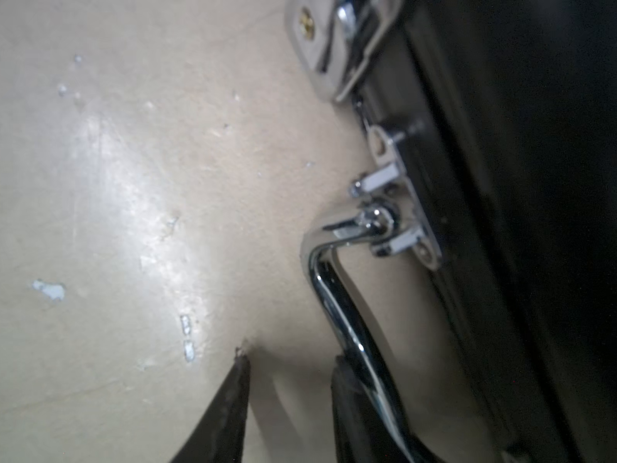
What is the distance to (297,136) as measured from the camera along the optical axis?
0.092m

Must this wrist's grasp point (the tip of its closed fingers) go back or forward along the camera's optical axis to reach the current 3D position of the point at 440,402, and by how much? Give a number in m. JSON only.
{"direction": "forward", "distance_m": 0.019}

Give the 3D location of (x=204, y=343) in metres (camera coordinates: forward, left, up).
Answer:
(0.098, 0.040, -0.040)

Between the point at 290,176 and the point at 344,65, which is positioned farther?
the point at 290,176

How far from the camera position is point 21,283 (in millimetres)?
86

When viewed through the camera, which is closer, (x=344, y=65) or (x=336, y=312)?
(x=344, y=65)

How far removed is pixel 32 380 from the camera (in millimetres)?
91

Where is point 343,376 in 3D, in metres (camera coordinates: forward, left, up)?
(0.087, -0.011, -0.045)

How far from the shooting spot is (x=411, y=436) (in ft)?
0.345

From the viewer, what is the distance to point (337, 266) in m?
0.100

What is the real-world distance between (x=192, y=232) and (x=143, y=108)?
0.042 metres

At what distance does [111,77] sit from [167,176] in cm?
3.5

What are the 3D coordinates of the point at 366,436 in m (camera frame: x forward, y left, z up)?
(0.065, -0.014, -0.047)

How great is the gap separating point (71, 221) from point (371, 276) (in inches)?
4.37

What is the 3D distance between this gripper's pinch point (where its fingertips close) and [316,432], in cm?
3.0

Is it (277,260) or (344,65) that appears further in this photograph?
(277,260)

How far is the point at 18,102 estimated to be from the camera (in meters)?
0.080

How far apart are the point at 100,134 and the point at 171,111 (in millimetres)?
25

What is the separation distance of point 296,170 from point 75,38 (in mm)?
83

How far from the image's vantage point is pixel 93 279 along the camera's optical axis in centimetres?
8.9

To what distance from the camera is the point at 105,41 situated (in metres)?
0.081

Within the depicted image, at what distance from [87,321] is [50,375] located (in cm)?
2.4

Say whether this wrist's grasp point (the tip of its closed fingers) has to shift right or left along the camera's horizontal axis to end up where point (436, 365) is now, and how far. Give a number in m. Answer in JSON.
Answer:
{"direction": "right", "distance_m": 0.058}

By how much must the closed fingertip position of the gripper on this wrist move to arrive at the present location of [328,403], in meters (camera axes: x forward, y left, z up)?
(0.010, -0.013, -0.014)

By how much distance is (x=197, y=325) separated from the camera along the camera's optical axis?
9.6 centimetres
